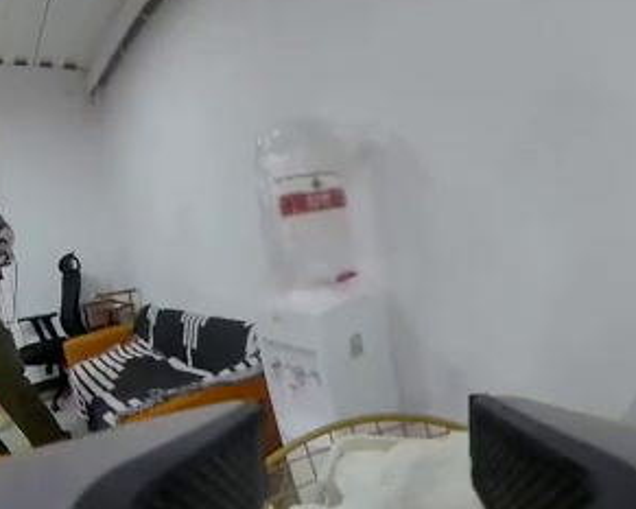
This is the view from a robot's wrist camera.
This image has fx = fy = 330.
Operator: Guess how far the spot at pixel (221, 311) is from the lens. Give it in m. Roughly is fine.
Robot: 1.67m.
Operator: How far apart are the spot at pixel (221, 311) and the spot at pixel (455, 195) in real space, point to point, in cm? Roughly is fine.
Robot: 131cm.
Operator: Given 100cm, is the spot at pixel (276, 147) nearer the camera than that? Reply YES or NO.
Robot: YES.
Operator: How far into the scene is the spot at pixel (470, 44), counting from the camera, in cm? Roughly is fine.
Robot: 68cm.
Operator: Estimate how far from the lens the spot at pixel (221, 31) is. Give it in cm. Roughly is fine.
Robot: 138cm.
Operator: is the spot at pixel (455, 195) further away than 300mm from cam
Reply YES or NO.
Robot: YES.
